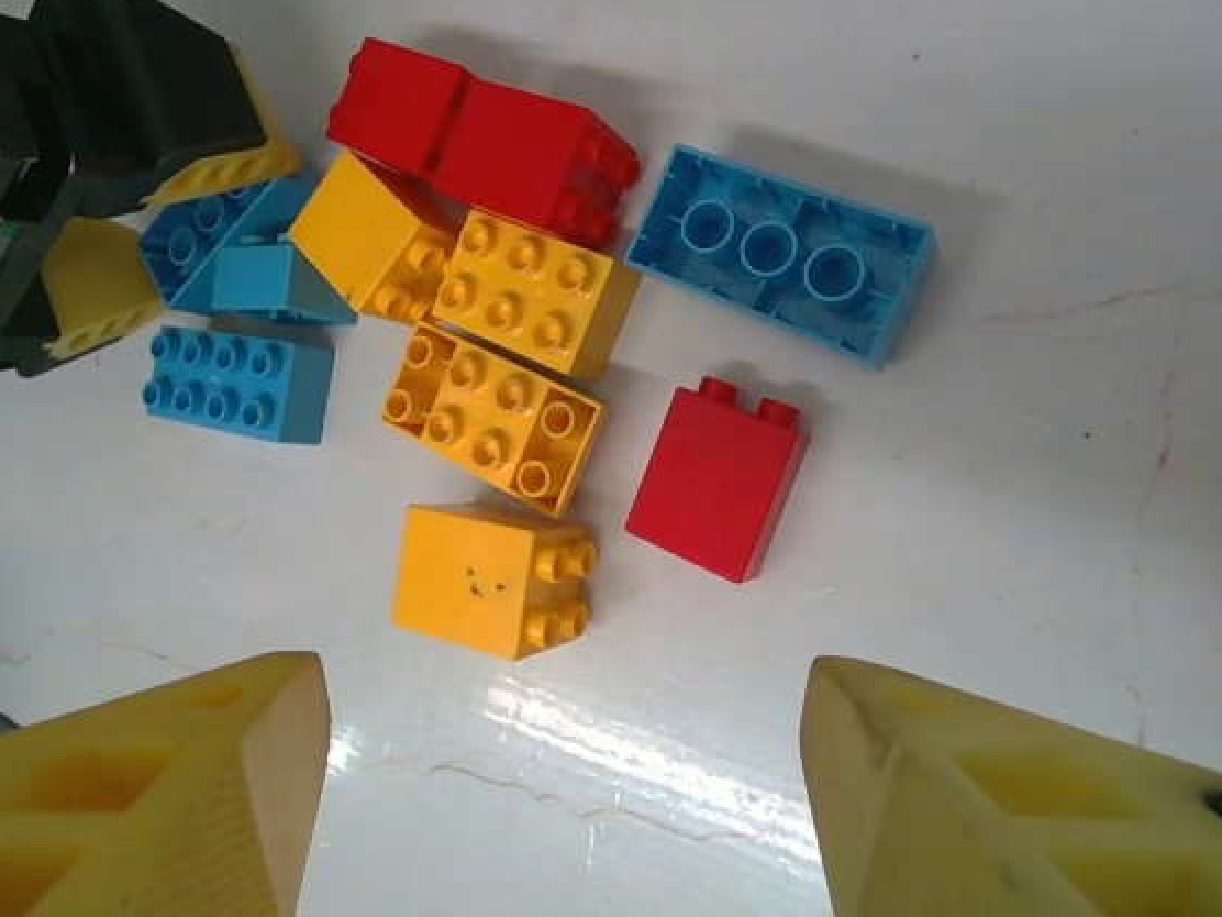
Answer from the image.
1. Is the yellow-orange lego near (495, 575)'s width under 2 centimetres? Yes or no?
No
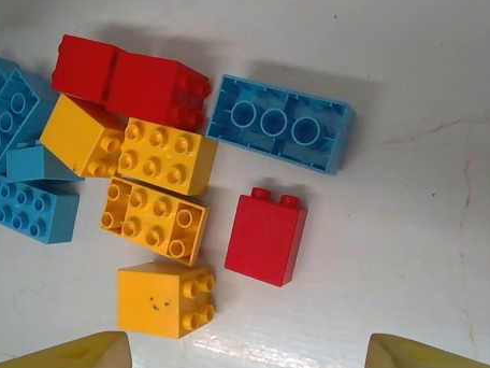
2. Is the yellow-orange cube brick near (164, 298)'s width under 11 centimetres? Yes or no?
Yes
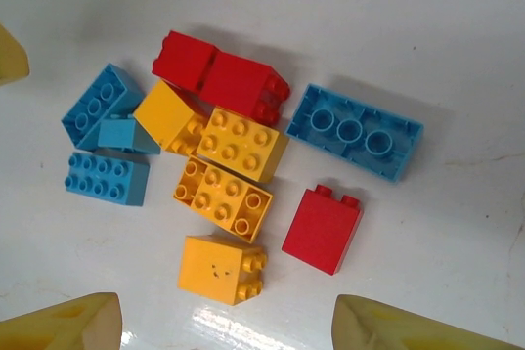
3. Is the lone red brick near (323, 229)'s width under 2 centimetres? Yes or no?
No
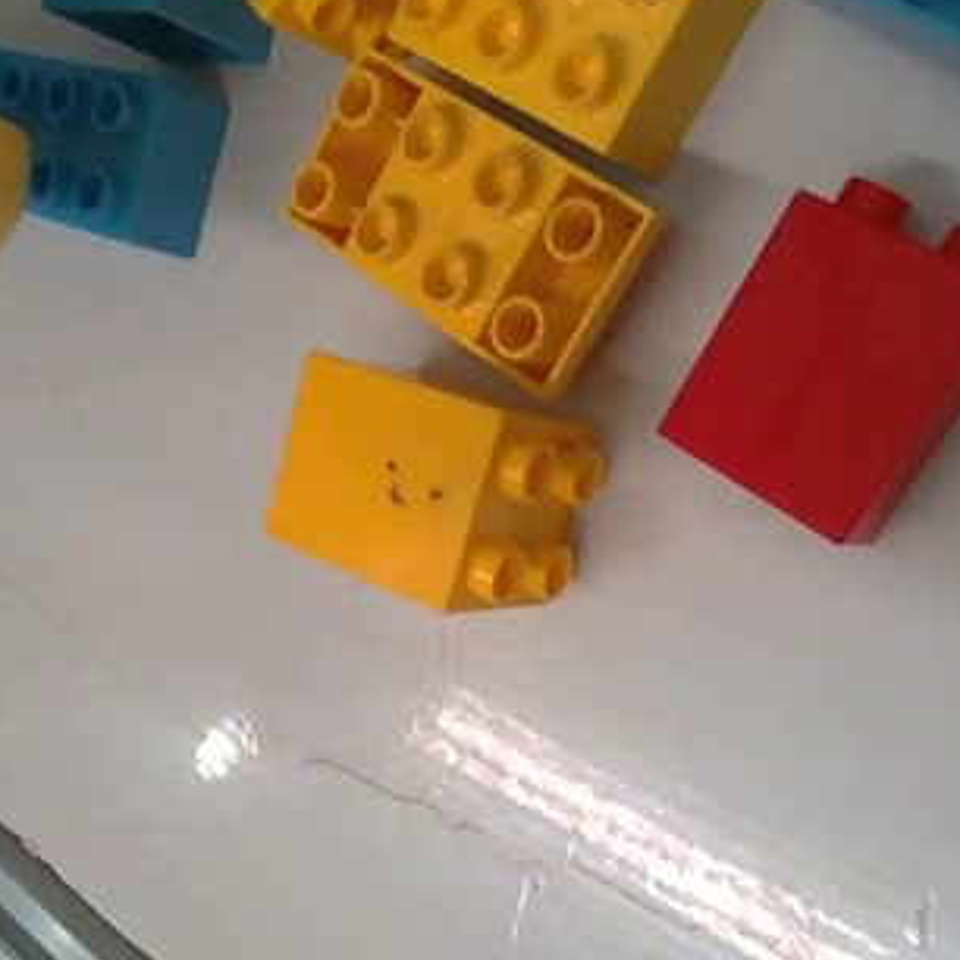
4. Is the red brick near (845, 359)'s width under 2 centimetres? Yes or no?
No
